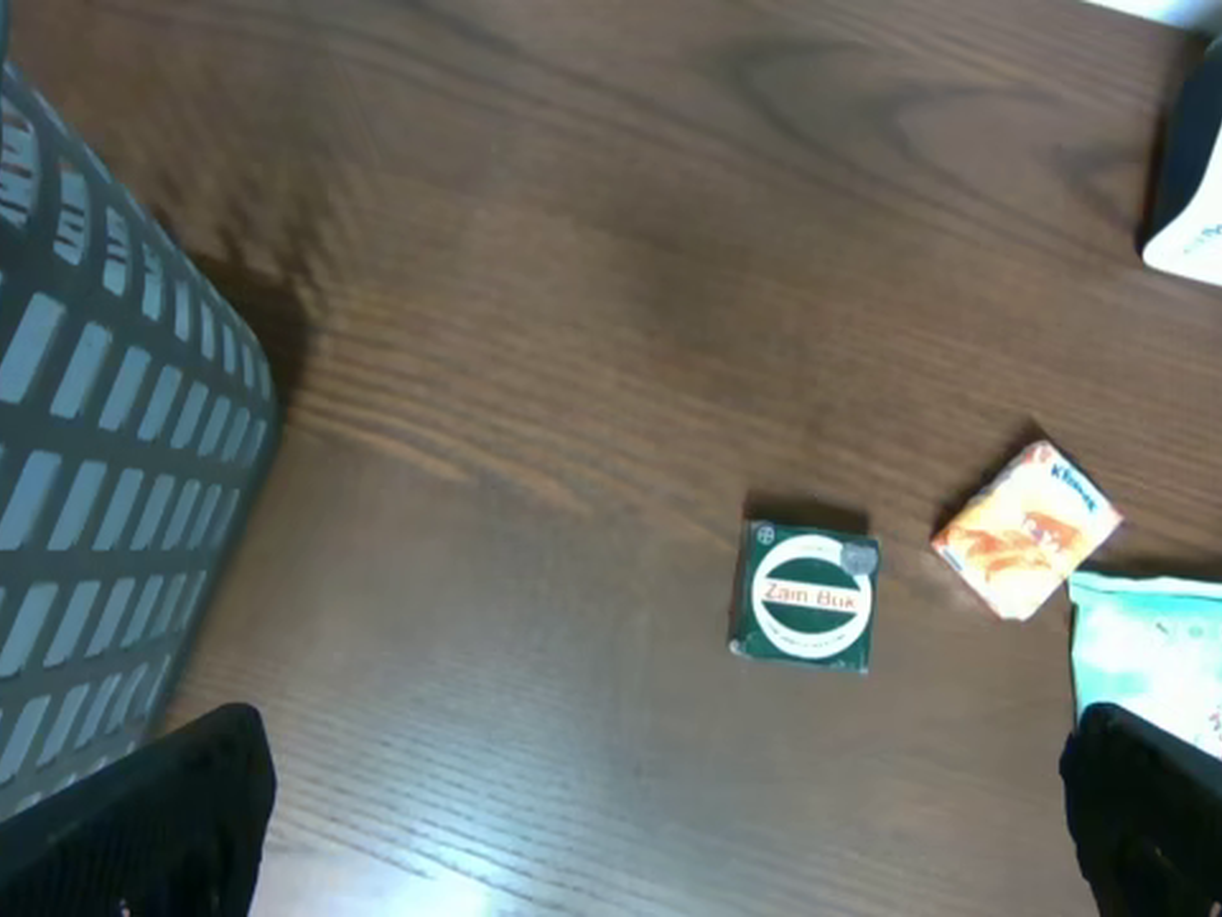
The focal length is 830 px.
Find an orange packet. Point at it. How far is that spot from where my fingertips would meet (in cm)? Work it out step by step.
Where the fingertips would meet: at (650, 752), depth ≈ 9.5 cm
Orange packet: at (1029, 526), depth ≈ 38.9 cm
Ahead = object depth − fingertip depth = 38.9 − 9.5 = 29.4 cm
Right of the fingertips ≈ 17.6 cm
Down from the fingertips ≈ -0.2 cm
Total distance = √(ahead² + right² + down²) = √(29.4² + 17.6² + (-0.2)²) = 34.3 cm
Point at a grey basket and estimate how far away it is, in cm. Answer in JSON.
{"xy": [62, 419], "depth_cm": 21.7}
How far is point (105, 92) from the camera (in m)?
0.424
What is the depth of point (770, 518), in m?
0.413
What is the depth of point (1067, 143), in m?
0.452
